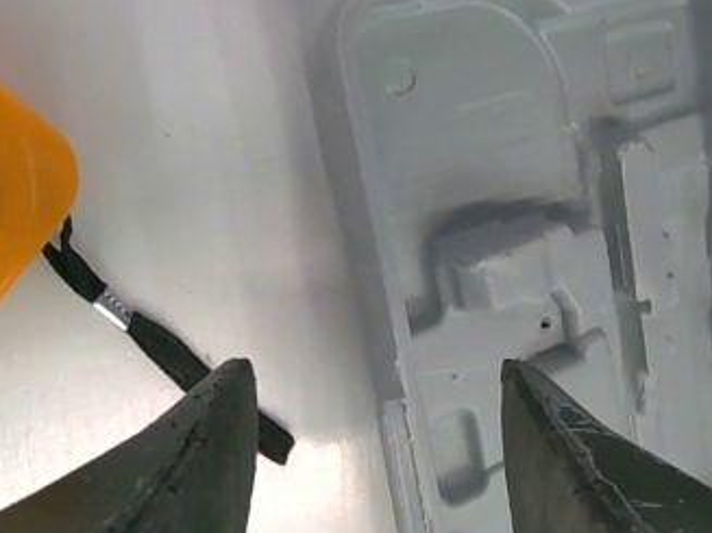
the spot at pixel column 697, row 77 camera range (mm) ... 226
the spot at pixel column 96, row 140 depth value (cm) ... 17.7
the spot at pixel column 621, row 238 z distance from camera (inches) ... 8.7
